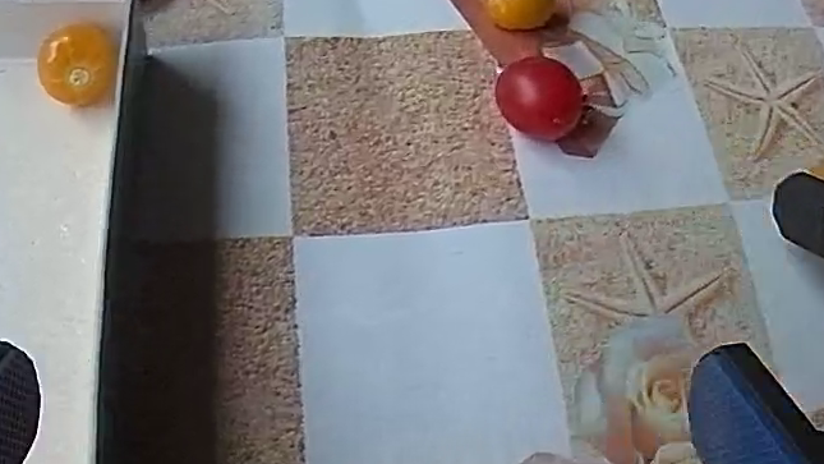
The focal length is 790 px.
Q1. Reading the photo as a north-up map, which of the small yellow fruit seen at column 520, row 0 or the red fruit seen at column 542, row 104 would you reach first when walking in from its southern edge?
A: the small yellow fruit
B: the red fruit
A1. B: the red fruit

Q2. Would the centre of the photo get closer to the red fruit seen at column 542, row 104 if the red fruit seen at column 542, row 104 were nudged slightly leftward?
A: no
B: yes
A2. B: yes

